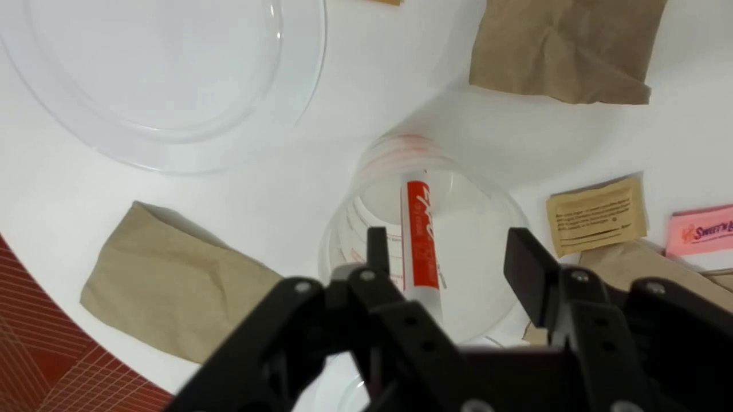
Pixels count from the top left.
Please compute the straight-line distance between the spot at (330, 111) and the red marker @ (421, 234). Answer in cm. roughly 9.6cm
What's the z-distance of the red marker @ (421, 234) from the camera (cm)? roughly 22.4cm
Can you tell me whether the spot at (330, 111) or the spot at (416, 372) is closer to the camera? the spot at (416, 372)
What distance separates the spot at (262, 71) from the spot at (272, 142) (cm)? roughly 4.3cm
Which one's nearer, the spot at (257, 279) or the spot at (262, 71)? the spot at (262, 71)
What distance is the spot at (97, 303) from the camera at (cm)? roughly 30.2cm
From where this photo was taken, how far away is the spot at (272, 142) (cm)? roughly 26.4cm
